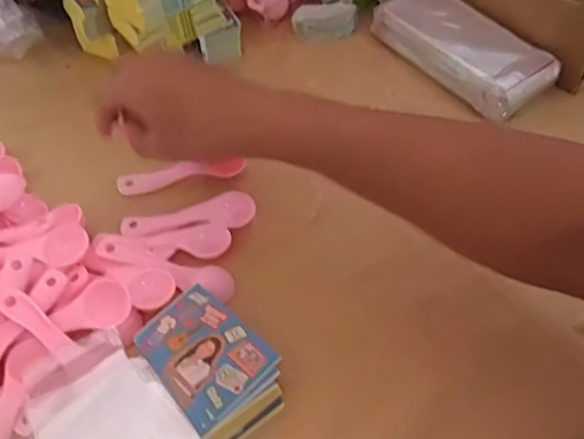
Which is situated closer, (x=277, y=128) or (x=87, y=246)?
(x=277, y=128)

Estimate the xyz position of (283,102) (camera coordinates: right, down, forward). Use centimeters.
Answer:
(-0.5, -7.8, 38.8)

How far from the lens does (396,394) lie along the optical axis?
42.7cm

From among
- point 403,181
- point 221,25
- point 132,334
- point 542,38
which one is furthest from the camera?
point 221,25

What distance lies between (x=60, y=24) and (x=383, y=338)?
0.54 metres

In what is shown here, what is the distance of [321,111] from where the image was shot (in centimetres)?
38.4

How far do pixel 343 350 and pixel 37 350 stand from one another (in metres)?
0.23

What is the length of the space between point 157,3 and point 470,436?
18.35 inches

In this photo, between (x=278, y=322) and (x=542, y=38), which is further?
(x=542, y=38)

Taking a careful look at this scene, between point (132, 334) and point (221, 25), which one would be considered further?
point (221, 25)

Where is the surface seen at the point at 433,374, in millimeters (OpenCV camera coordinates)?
(108, 118, 431)

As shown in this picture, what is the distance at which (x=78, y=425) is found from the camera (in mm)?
386

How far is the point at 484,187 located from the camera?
350mm

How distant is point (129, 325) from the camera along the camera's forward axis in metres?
0.43

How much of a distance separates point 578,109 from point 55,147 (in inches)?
21.22

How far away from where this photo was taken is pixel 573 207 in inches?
12.40

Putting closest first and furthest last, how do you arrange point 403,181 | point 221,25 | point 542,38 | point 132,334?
1. point 403,181
2. point 132,334
3. point 542,38
4. point 221,25

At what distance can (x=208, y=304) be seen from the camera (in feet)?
1.41

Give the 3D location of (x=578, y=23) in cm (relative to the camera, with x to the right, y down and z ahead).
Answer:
(26.4, -18.1, 52.7)

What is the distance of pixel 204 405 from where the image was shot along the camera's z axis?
15.09 inches

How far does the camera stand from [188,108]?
0.40 metres

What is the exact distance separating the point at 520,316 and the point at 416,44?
311 millimetres

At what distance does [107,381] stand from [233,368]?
87 millimetres
